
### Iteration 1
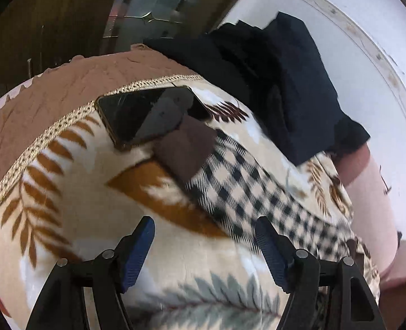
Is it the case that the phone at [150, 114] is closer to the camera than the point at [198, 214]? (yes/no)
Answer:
No
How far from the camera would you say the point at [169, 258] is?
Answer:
0.125m
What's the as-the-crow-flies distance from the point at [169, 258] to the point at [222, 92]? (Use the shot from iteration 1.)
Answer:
0.300m

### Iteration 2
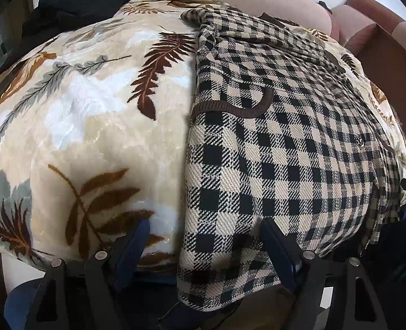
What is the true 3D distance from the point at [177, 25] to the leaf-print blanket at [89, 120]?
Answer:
0.285m

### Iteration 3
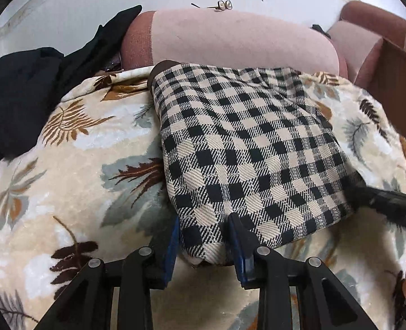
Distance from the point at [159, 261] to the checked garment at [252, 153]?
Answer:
0.117m
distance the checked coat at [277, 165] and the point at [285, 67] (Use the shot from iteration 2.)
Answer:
0.205m
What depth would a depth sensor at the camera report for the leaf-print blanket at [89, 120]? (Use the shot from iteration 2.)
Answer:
0.124m
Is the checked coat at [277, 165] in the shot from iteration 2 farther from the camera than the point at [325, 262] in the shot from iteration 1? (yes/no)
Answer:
Yes
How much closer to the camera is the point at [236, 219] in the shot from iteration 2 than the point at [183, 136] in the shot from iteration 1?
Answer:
0.069m
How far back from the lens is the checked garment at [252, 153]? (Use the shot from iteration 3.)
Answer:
0.152m
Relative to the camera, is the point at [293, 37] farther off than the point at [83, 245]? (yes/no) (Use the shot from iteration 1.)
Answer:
Yes
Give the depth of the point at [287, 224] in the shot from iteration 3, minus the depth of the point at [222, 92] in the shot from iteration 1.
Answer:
-0.199m
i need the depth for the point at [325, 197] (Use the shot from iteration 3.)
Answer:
0.141m
